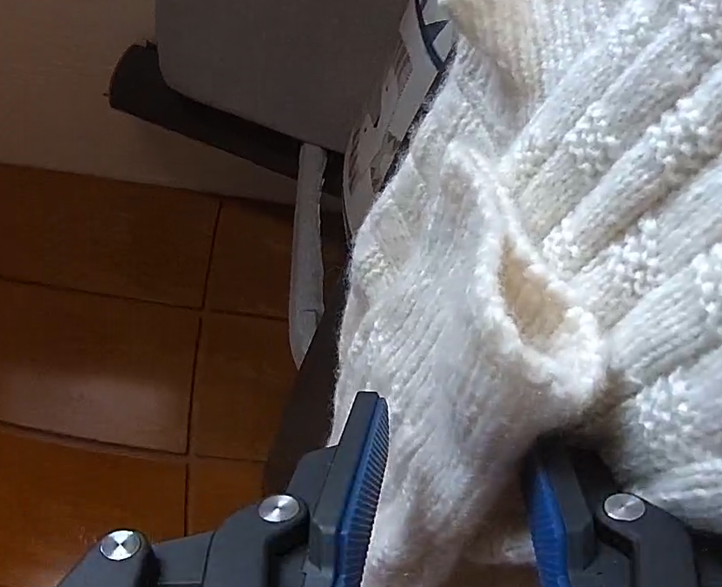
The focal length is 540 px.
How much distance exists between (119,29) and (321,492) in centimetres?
127.3

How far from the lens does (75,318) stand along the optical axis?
4.022 feet

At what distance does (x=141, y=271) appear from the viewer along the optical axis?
1.35 metres

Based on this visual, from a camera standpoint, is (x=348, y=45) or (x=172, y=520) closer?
(x=348, y=45)

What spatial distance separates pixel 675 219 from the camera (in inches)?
3.25

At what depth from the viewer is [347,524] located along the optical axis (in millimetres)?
77

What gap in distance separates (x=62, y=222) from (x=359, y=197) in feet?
3.46

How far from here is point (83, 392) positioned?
1.14 m

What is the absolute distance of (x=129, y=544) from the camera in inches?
2.84

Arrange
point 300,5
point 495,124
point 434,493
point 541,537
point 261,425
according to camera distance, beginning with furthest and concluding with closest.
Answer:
1. point 261,425
2. point 300,5
3. point 495,124
4. point 434,493
5. point 541,537

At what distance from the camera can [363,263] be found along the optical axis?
8.60 inches

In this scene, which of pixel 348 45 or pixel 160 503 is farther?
pixel 160 503

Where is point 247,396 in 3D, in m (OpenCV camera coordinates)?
(-0.280, 0.250, 1.272)

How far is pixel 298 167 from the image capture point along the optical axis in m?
1.11

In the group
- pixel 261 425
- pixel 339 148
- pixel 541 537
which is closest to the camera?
pixel 541 537

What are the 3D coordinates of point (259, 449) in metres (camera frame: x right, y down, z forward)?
(-0.246, 0.366, 1.213)

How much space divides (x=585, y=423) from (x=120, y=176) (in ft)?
5.28

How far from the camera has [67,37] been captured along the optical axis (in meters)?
1.04

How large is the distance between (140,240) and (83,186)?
27.8 cm

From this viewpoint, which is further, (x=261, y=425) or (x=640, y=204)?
(x=261, y=425)

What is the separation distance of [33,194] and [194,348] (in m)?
0.71

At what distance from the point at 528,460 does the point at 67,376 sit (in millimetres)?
1306

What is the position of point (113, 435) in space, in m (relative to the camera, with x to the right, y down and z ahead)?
(-0.582, 0.328, 1.115)
